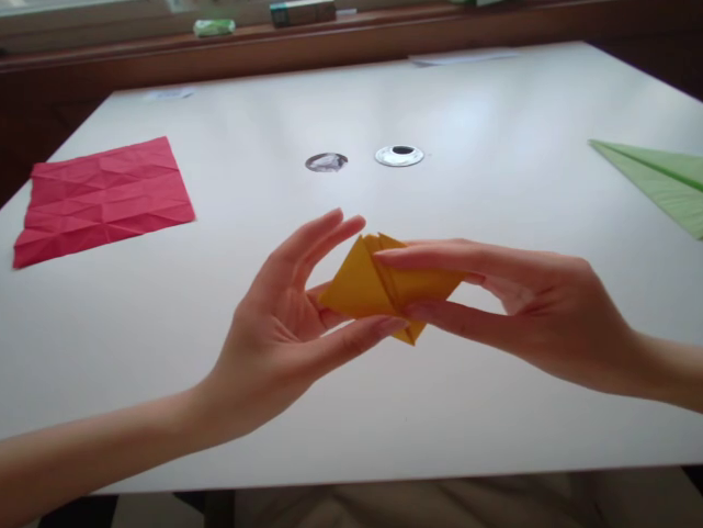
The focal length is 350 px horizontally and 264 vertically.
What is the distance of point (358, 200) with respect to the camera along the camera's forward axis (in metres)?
1.20

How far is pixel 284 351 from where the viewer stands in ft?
0.50

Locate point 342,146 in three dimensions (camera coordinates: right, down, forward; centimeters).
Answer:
(-2.7, -46.2, 102.7)

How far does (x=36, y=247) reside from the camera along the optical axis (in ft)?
1.29

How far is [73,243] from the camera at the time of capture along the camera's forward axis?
395 mm

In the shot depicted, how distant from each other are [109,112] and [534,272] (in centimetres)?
86.9

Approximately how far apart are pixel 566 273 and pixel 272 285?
0.12 m

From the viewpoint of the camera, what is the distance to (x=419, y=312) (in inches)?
6.21

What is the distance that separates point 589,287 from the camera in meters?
0.14

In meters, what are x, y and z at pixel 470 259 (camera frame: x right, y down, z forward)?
(0.049, -0.002, 0.146)

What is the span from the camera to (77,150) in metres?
0.60

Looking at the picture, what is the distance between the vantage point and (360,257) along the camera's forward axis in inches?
6.24

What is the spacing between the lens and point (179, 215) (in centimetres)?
41.7

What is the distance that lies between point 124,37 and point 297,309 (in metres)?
0.93

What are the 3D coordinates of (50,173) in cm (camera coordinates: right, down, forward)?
(-45.2, -18.0, 49.9)

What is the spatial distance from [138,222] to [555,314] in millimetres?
443
